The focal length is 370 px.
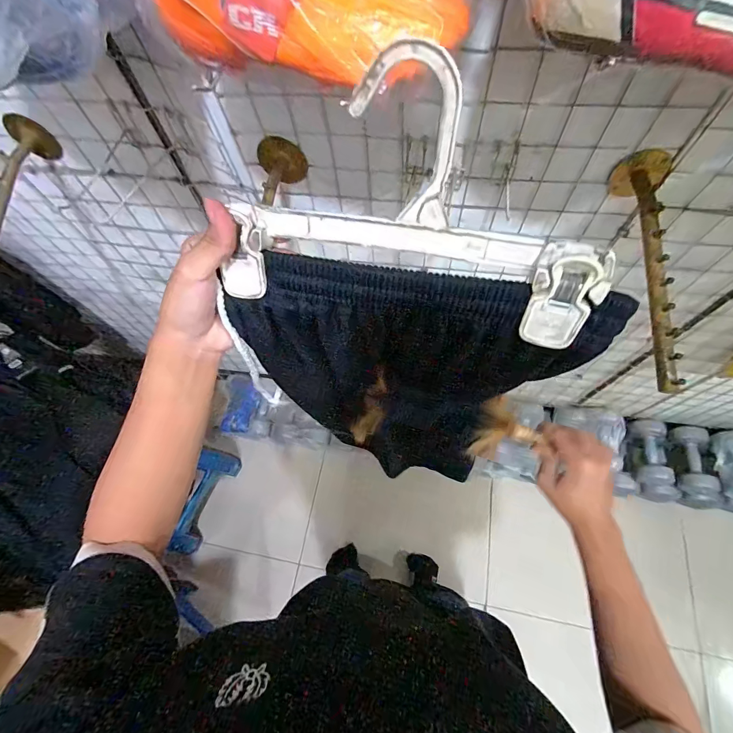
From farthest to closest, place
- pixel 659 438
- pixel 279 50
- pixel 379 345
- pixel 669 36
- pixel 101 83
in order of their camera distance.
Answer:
1. pixel 659 438
2. pixel 101 83
3. pixel 379 345
4. pixel 279 50
5. pixel 669 36

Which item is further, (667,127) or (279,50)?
(667,127)

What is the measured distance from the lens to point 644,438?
1.206 meters

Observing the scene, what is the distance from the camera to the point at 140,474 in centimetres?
30.2

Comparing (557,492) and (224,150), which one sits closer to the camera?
(557,492)

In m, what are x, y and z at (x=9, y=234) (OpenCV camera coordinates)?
(-0.820, -0.303, 0.857)

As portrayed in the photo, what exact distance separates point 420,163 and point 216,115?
29.1 cm

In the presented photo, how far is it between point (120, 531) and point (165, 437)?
8.4 cm

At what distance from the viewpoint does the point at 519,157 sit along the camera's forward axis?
499 millimetres

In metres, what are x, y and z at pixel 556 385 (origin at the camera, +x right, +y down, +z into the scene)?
(0.559, 0.057, 1.096)

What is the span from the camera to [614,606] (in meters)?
0.364

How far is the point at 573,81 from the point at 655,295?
0.261m

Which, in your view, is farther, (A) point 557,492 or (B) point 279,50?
(A) point 557,492

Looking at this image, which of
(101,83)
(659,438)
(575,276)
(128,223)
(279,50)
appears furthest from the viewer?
(659,438)

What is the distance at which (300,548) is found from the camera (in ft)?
4.140

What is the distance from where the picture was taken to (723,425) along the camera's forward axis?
3.768 feet

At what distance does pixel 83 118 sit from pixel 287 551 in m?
1.232

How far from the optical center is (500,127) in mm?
473

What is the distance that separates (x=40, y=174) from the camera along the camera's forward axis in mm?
673

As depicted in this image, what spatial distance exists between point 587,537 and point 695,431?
1.112 metres

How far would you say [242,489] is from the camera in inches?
52.73

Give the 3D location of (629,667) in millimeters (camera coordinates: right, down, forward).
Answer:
(237, 272, 337)

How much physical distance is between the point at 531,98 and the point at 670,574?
1.411m
